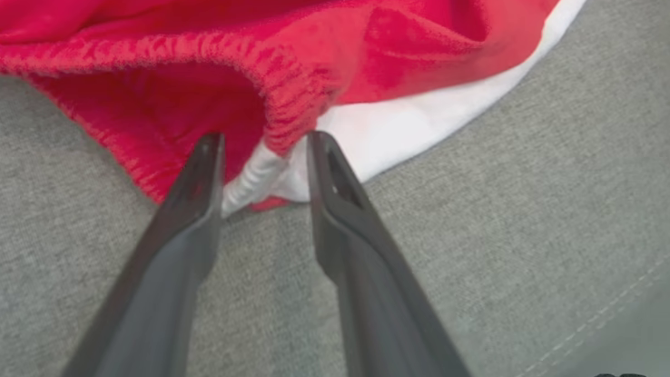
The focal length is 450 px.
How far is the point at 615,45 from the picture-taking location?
19.8 centimetres

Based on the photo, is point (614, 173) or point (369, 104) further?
point (614, 173)

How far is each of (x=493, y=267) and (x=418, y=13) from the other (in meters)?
0.085

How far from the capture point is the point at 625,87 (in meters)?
0.195

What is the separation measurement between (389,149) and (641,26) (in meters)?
0.151

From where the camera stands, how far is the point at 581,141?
0.587 feet

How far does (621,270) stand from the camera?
180 millimetres

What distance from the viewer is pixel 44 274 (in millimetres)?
99

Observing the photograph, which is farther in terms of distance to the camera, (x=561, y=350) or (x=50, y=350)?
(x=561, y=350)

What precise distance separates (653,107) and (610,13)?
44 mm

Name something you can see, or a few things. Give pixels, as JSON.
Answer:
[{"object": "elastic waistband", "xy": [289, 99]}]

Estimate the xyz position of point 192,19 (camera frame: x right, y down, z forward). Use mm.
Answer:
(-40, -48, 117)

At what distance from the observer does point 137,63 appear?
86 millimetres

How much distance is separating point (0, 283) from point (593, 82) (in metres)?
0.212

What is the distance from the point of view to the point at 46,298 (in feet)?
0.324

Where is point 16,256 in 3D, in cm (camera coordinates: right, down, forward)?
(-7.6, 1.7, 9.7)

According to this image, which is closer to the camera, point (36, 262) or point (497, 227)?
point (36, 262)

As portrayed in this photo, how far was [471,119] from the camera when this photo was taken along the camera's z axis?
0.500 ft
